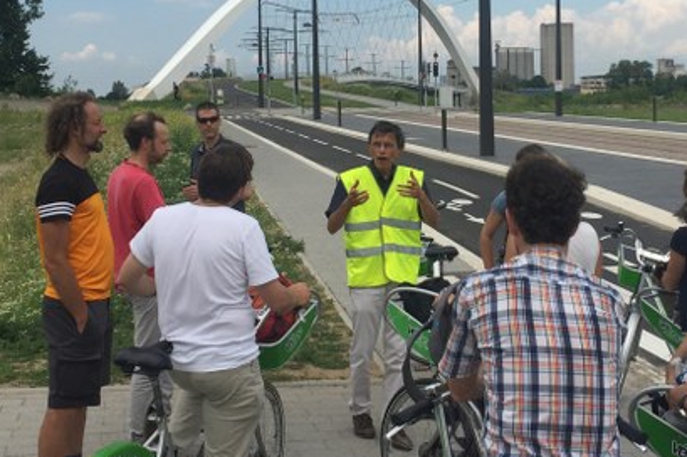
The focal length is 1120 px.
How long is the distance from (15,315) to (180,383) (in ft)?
18.6

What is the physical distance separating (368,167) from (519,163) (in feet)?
10.8

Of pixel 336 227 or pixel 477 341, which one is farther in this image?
pixel 336 227

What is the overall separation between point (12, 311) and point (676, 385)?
294 inches

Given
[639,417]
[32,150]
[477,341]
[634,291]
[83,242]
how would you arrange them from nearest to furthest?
[477,341] → [639,417] → [83,242] → [634,291] → [32,150]

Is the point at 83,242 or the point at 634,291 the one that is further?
the point at 634,291

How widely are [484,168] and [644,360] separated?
16.8 metres

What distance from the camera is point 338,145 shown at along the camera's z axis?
38.1 meters

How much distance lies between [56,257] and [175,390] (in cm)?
76

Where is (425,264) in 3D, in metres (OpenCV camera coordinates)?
(0.47, 0.21, 6.40)

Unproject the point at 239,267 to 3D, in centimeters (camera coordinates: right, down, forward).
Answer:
(-40, 15, 439)

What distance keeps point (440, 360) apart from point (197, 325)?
5.41ft

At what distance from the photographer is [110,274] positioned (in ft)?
16.6

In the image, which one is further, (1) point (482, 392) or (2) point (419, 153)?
(2) point (419, 153)

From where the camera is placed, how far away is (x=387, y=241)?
21.2 feet

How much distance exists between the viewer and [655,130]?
1501 inches

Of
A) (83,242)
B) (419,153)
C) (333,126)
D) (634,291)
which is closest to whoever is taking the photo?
(83,242)

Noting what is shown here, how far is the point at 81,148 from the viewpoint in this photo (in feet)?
16.3

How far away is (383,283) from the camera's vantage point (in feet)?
21.4

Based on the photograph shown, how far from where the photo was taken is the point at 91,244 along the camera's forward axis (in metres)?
4.99

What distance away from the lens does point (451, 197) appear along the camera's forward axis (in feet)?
65.9

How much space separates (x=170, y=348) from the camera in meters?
4.44

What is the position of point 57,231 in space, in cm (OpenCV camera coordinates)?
(-119, 1, 479)
